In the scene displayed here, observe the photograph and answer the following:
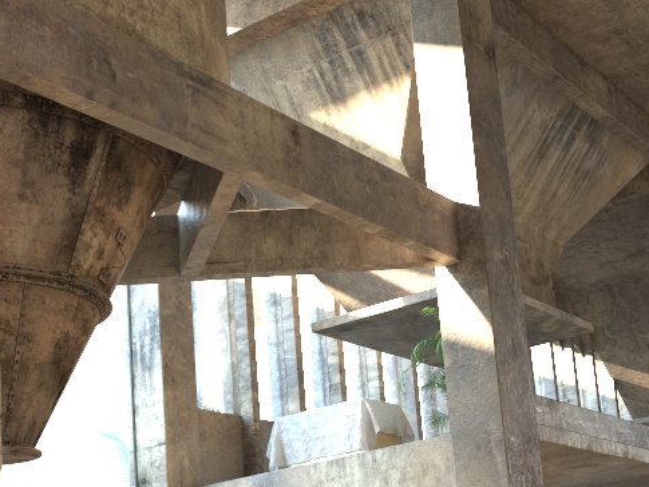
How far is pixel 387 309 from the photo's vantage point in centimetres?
1517

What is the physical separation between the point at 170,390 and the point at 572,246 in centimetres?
952

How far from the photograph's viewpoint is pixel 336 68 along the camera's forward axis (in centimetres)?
1484

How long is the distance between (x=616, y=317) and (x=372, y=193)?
563 inches

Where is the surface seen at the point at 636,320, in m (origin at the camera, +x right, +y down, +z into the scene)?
(6.45, 1.55, 23.91)

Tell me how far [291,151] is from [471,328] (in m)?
2.87

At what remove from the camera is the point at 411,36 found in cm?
1421

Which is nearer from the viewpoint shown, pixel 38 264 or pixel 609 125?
pixel 38 264

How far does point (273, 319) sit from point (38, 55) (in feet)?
158

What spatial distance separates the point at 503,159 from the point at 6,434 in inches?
241

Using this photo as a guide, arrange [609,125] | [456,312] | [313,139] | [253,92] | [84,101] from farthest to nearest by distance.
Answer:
1. [609,125]
2. [253,92]
3. [456,312]
4. [313,139]
5. [84,101]

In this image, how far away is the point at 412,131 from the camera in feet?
48.6

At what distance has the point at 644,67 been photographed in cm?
1623

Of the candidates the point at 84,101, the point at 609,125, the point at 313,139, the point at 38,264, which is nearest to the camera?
the point at 84,101

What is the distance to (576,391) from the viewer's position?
76.5ft

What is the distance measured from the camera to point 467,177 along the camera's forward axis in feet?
40.3

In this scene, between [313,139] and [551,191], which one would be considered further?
[551,191]

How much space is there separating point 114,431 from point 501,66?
157 feet

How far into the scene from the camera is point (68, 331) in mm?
9610

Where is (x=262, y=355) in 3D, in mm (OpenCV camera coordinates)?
(-1861, 3398, 36042)

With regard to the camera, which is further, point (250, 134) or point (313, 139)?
point (313, 139)

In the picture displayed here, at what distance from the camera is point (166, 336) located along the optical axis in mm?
14659

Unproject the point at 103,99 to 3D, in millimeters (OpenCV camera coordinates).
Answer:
(-1502, -965, 8589)
